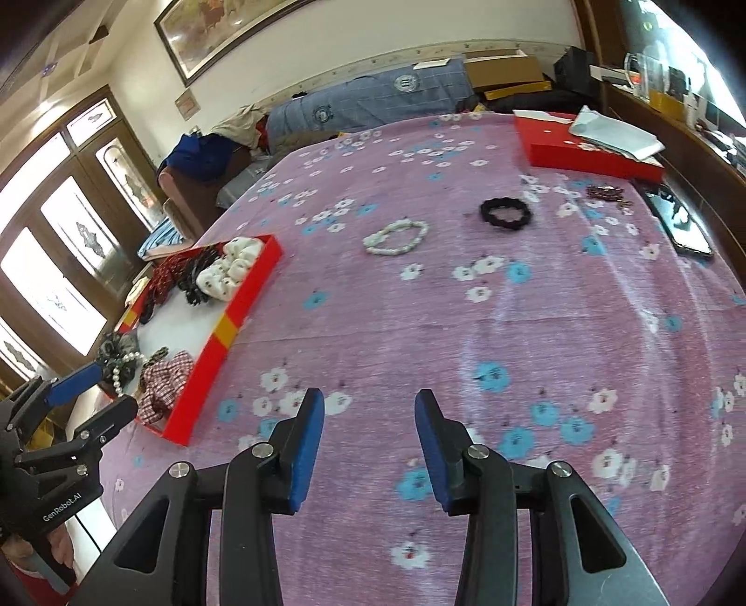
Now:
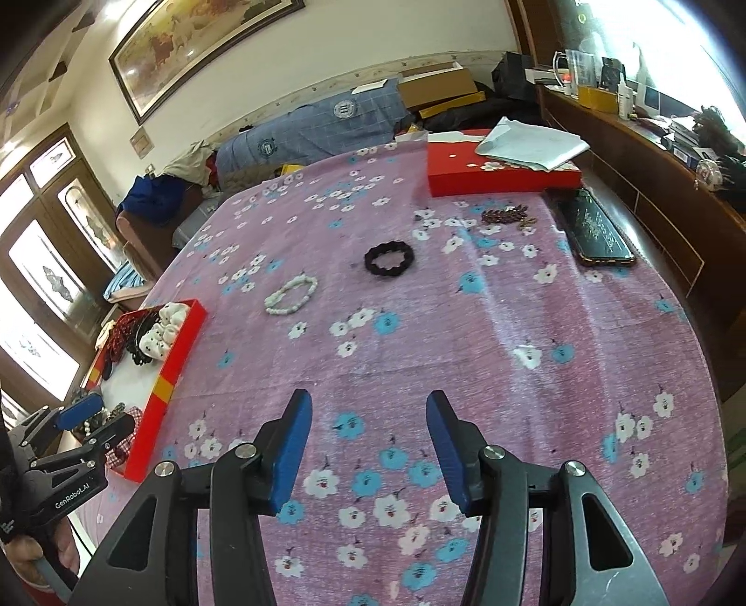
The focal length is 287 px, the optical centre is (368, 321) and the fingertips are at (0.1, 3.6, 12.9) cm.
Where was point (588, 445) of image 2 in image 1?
[700, 408]
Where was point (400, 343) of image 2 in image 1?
[535, 294]
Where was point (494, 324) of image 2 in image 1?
[622, 286]
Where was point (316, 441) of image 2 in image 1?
[457, 393]
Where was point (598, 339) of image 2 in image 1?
[700, 314]
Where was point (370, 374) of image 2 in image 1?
[510, 322]
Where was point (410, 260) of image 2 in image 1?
[528, 217]
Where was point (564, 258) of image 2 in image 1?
[664, 240]
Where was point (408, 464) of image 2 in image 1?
[559, 419]
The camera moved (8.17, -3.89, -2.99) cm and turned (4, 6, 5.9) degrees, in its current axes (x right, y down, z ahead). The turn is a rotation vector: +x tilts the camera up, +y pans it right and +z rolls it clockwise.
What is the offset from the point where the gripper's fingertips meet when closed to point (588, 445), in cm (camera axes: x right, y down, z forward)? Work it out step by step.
In image 1: (700, 408)
Lens distortion: too large to triangulate
Depth by eye: about 13.4 cm
Right of the camera: about 14.5 cm
Down from the camera: about 8.2 cm
From the fingertips = (right, down, depth) - fingertips = (14.5, 8.2, 13.4) - (0.1, 3.6, 12.9) = (14.4, 4.6, 0.5) cm
Between the fingers? no
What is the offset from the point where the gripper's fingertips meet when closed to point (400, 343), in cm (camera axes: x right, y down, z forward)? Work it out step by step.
In image 1: (535, 294)
Lens distortion: too large to triangulate
Depth by eye: about 24.2 cm
Right of the camera = (x - centre x) * depth / focal length = (400 - 368) * 24.2 / 287 = 2.7 cm
Down from the camera = (y - centre y) * depth / focal length = (343 - 321) * 24.2 / 287 = 1.9 cm
From the fingertips = (right, down, depth) - fingertips = (2.7, 1.9, 24.2) - (0.1, 3.6, 12.9) = (2.6, -1.7, 11.3) cm
Between the fingers? no
